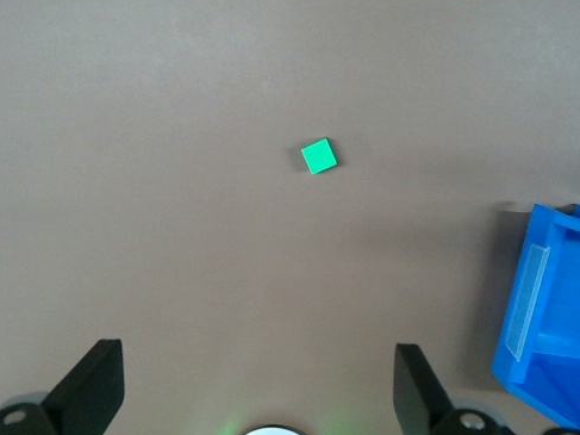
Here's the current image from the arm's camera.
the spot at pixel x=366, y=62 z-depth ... 58.1 cm
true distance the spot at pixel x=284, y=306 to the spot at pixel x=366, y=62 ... 35.6 cm
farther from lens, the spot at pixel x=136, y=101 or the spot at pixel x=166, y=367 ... the spot at pixel x=166, y=367
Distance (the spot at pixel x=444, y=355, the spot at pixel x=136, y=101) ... 56.2 cm
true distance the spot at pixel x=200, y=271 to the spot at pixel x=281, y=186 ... 17.3 cm
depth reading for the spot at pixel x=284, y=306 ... 67.6 cm
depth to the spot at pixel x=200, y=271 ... 67.2 cm
